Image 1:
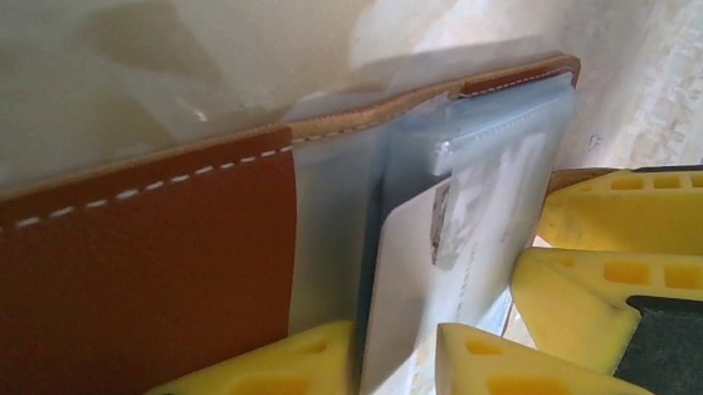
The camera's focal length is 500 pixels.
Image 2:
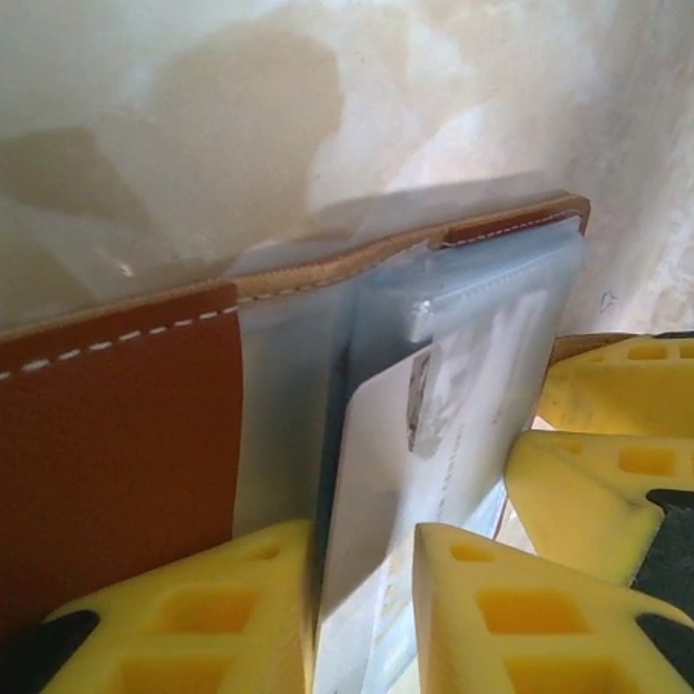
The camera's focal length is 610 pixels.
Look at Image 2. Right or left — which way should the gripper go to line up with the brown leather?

left

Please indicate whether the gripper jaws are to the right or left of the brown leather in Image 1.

right

